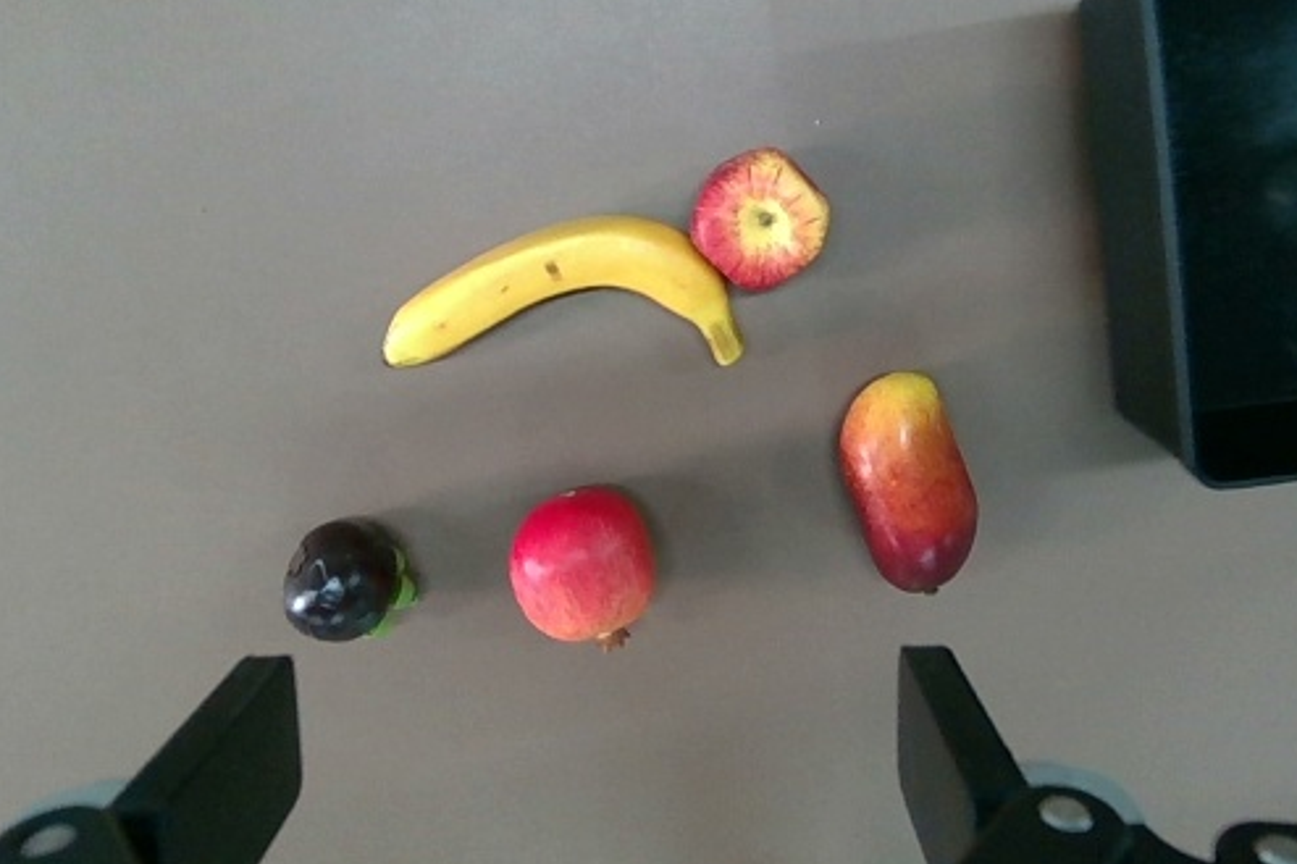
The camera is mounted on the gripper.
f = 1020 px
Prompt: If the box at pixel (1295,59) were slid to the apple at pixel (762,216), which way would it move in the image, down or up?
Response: down

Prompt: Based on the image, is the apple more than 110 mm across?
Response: no

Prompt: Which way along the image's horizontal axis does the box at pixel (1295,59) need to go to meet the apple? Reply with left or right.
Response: left

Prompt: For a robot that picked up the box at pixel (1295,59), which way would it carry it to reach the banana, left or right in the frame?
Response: left

